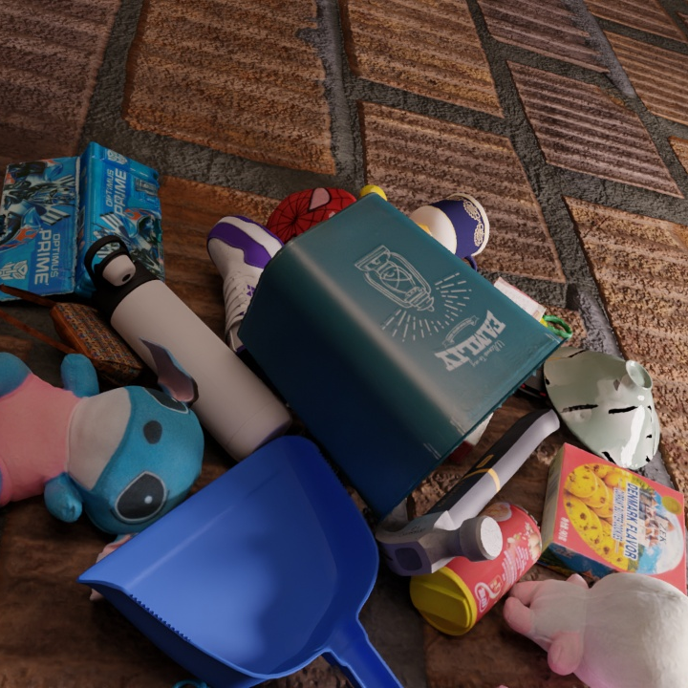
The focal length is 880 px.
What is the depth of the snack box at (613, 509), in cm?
89.5
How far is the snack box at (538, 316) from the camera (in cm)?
100.2
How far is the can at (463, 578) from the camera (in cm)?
78.5
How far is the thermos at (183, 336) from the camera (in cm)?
81.2
